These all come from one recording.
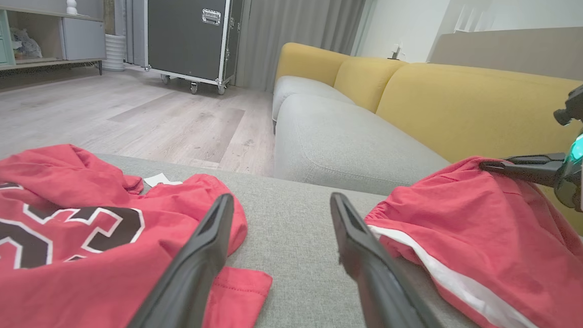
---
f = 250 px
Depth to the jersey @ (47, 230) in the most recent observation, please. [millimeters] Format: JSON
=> {"answer_mm": 145}
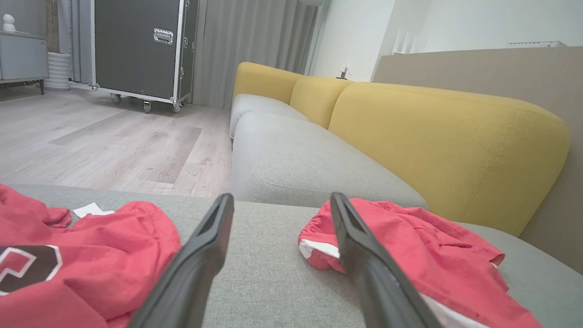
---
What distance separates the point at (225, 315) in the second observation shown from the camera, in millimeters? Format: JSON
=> {"answer_mm": 193}
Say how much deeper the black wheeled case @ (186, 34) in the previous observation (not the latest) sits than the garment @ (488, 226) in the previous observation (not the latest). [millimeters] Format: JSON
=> {"answer_mm": 1963}
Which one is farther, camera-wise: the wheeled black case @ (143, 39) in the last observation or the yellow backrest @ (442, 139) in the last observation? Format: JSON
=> {"answer": "wheeled black case"}
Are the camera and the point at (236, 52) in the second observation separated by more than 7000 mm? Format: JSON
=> {"answer": false}
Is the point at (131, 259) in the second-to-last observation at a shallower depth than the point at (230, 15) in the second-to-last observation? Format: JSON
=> {"answer": true}
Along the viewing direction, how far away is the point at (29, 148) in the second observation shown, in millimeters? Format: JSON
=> {"answer_mm": 1146}
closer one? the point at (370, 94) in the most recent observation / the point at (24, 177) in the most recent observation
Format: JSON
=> {"answer": "point at (24, 177) in the most recent observation"}
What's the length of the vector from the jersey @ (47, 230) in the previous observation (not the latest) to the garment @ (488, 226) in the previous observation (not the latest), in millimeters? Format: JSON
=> {"answer_mm": 383}
